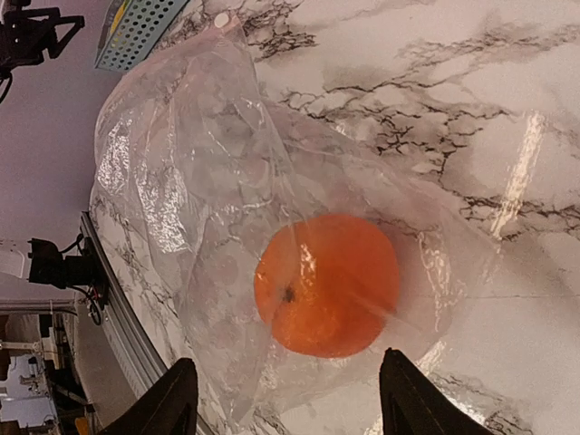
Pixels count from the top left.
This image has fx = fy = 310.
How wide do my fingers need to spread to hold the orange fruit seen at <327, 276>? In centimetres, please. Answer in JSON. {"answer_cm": 7.3}
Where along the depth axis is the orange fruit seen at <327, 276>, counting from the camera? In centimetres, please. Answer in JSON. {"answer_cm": 13.1}
